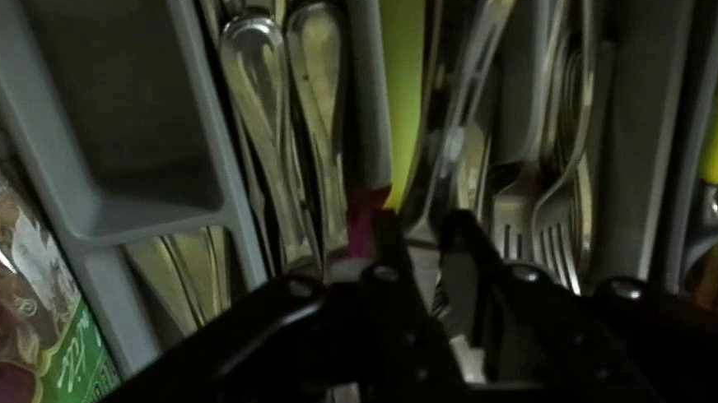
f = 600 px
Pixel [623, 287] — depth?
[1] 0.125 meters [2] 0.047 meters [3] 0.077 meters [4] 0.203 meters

1

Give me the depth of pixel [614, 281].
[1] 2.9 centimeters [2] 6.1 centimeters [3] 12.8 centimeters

3

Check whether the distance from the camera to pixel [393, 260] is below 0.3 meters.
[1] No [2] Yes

2

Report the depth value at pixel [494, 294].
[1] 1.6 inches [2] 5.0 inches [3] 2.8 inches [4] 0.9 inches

2

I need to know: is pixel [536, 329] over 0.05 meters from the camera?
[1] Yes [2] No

1

